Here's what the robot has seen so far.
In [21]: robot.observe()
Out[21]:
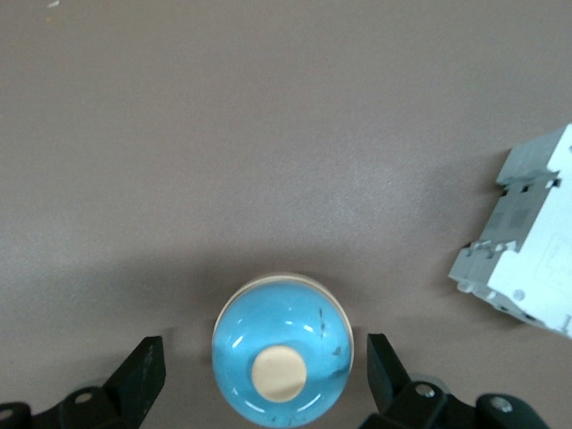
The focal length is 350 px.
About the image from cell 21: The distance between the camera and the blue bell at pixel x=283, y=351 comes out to 5.0 in.
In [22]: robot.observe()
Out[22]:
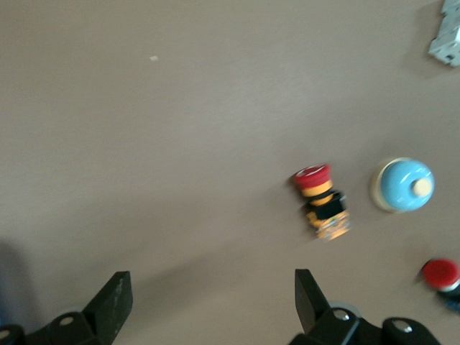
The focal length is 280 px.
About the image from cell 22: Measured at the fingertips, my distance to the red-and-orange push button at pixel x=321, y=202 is 6.8 in.
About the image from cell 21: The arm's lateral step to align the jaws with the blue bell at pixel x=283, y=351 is 0.4 in to the right.
